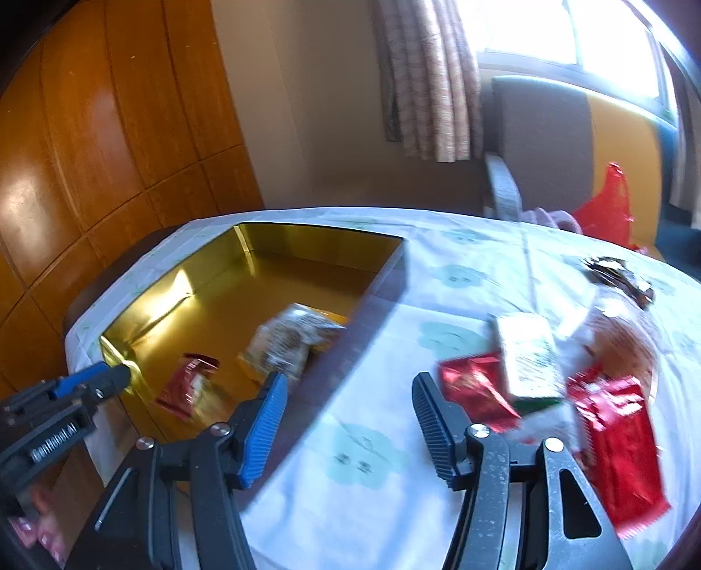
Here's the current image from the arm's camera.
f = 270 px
Query: Depth to the surface at [340, 194], please. I need it in mm. Use a full sentence.
Result: The estimated depth of the surface at [340, 194] from the camera is 1461 mm.
Query: Looking at this photo, would you say the surface at [137, 313] is nearer to the camera than the surface at [294, 459]? Reply YES or NO.
Result: NO
Query: Does the surface at [341, 179] or the surface at [501, 412] sit farther from the camera? Use a full sentence.
Result: Between the surface at [341, 179] and the surface at [501, 412], the more distant from the lens is the surface at [341, 179].
Query: What is the Euclidean distance between the surface at [294, 459] and the surface at [341, 179]? I need it in mm. Use a full sentence.
Result: A string stretched from the surface at [294, 459] to the surface at [341, 179] would measure 1479 mm.
